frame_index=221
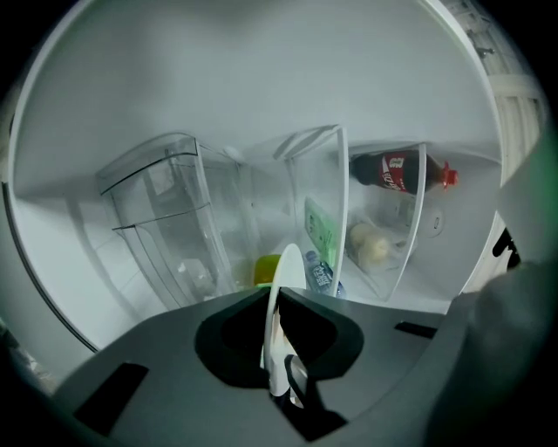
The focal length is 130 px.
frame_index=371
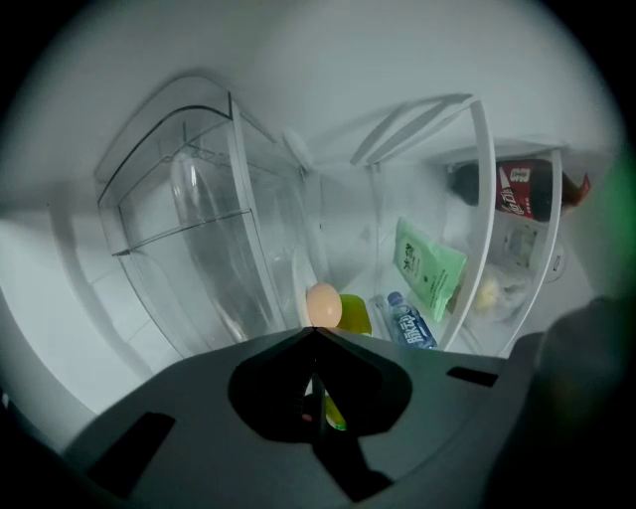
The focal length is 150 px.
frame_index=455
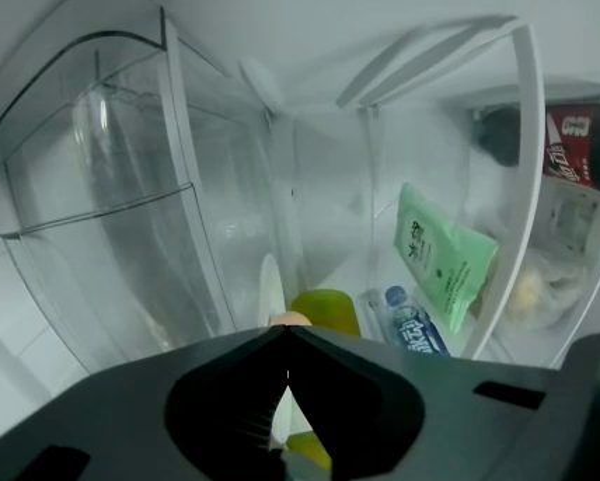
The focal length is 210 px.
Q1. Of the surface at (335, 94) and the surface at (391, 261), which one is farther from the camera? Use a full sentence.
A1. Ranking the surface at (391, 261) and the surface at (335, 94) by depth, the farther comes out as the surface at (391, 261).

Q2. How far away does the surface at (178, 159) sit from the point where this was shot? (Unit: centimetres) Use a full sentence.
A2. The camera is separated from the surface at (178, 159) by 6.9 centimetres.

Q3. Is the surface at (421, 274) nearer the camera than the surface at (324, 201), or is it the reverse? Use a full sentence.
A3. Looking at the surface at (421, 274) and the surface at (324, 201), the camera sits closer to the surface at (421, 274).

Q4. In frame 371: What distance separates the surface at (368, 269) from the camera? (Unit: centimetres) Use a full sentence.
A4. The surface at (368, 269) lies at roughly 39.7 centimetres from the camera.

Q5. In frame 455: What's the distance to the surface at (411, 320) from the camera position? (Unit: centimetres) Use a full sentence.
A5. The z-distance from the camera to the surface at (411, 320) is 30.6 centimetres.

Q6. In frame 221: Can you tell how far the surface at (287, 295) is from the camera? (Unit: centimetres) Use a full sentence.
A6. Relative to the camera, the surface at (287, 295) sits at a depth of 8.9 centimetres.

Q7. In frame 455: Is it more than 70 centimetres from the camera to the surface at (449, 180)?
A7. No.

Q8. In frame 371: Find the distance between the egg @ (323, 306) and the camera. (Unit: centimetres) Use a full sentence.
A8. Along the camera's viewing axis, the egg @ (323, 306) is 15.3 centimetres out.

